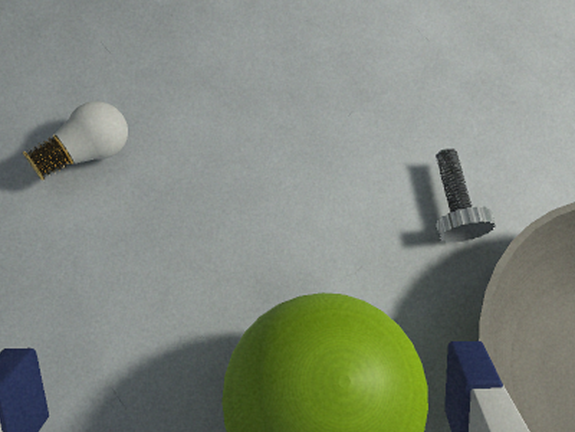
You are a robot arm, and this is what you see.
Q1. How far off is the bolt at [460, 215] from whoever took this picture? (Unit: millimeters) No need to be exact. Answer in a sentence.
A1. The range from the camera to the bolt at [460, 215] is 236 mm.

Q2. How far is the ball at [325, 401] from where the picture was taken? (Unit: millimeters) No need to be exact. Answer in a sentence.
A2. Seen from the camera, the ball at [325, 401] lies at a depth of 159 mm.

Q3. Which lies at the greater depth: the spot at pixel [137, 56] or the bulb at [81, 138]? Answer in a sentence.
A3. Ranking the spot at pixel [137, 56] and the bulb at [81, 138] by depth, the farther comes out as the spot at pixel [137, 56].

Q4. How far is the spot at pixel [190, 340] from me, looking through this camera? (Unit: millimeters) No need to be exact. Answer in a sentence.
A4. Seen from the camera, the spot at pixel [190, 340] lies at a depth of 227 mm.

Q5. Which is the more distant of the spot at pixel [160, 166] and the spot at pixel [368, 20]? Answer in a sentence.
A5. When the spot at pixel [160, 166] and the spot at pixel [368, 20] are compared by camera distance, the farther is the spot at pixel [368, 20].

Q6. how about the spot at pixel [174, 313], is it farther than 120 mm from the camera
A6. yep

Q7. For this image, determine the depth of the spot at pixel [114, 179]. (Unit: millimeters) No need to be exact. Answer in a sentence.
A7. Relative to the camera, the spot at pixel [114, 179] sits at a depth of 250 mm.

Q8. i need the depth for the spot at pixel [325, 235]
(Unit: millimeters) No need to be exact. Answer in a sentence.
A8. The spot at pixel [325, 235] is at a depth of 250 mm.

